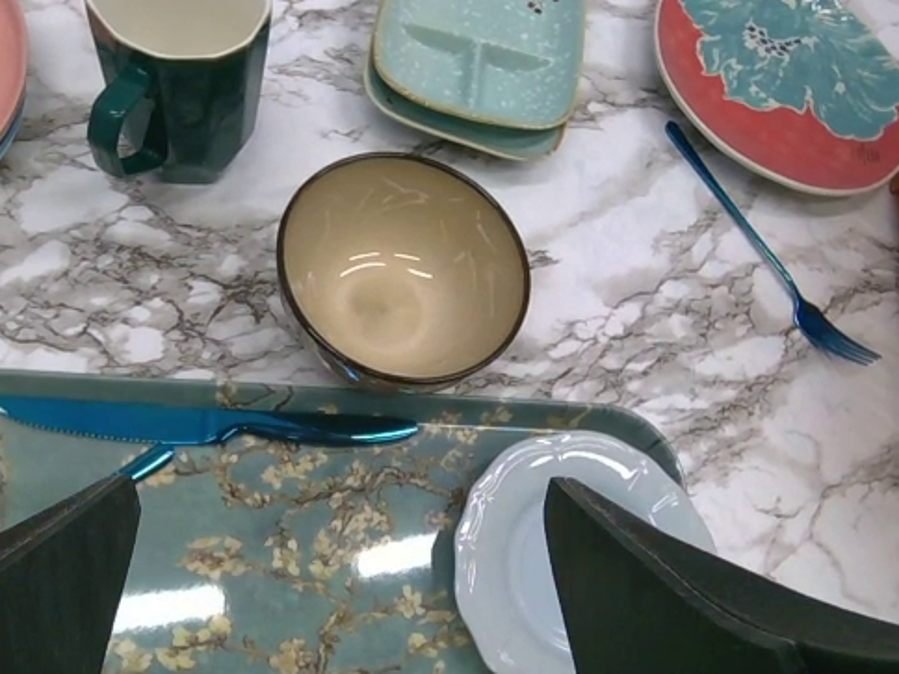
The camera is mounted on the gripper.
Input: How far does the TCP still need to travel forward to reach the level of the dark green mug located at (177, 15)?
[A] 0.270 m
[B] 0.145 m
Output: [A]
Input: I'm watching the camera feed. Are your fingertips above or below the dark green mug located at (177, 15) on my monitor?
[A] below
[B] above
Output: [A]
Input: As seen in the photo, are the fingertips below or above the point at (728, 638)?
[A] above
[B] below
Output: [A]
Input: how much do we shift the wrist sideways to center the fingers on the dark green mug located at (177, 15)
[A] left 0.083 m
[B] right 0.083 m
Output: [A]
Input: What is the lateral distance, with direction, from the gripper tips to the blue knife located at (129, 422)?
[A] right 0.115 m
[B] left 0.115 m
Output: [B]
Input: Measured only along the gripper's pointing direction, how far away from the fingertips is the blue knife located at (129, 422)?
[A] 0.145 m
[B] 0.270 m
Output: [A]
